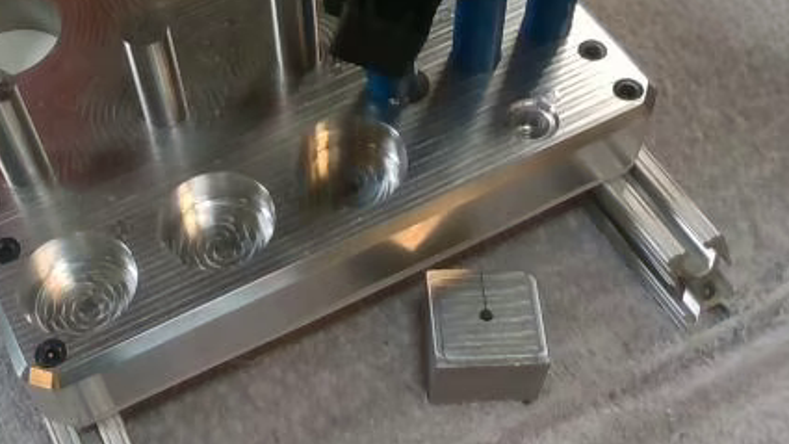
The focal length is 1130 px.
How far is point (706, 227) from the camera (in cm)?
41.8
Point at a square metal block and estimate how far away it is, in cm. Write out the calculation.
Location: (485, 352)
Opposite edges: (488, 274), (488, 398)
Span in the image = 398 − 274 = 124 px
Physical span ≈ 4.4 cm
Distance from the camera = focal length × physical span ÷ span in the image = 1130 × 4.4 ÷ 124 = 40.1 cm
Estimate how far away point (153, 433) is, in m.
0.414
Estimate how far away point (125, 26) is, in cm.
38.4
